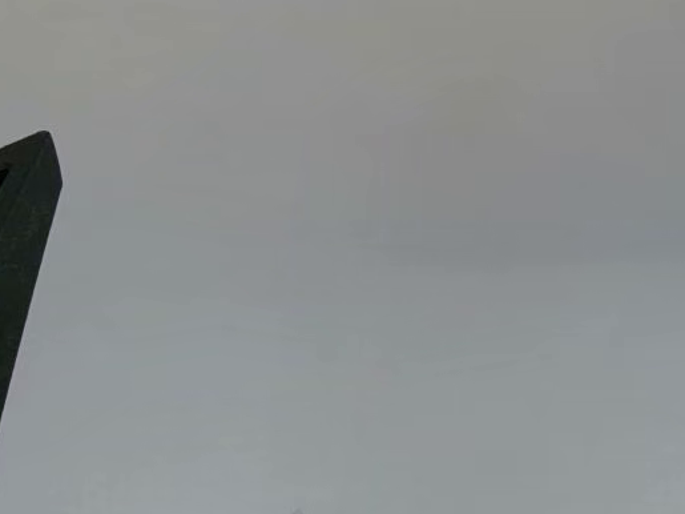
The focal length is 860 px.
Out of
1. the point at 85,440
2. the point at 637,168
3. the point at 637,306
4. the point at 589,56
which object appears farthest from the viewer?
the point at 589,56

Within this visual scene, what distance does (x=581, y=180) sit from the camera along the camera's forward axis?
0.41 meters

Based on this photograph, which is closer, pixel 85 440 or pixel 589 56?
pixel 85 440

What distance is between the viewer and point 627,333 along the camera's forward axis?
0.36 meters

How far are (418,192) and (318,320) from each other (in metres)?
0.09

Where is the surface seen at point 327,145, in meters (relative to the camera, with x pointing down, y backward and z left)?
(-0.055, -0.421, 0.007)

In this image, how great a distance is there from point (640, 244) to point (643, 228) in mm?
11

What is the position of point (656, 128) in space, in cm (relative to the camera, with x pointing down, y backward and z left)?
(-6.6, -43.8, -15.9)

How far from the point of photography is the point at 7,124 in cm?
42.2

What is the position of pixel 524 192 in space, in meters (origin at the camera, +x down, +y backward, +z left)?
(-0.031, -0.405, -0.085)

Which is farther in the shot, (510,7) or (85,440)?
(510,7)

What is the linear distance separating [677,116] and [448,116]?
118 mm

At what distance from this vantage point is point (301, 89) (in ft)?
1.47

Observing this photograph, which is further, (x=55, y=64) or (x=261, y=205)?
(x=55, y=64)

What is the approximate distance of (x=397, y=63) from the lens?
46.5 cm

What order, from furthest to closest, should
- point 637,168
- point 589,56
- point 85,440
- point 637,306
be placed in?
1. point 589,56
2. point 637,168
3. point 637,306
4. point 85,440

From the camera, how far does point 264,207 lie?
39.3 centimetres

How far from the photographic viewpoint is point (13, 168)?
109 mm

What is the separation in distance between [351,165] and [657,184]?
145 millimetres

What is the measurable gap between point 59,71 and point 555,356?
0.29m

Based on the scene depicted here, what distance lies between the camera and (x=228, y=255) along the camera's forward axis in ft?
1.23

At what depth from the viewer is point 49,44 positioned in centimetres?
46.5

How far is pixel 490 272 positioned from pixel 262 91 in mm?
157
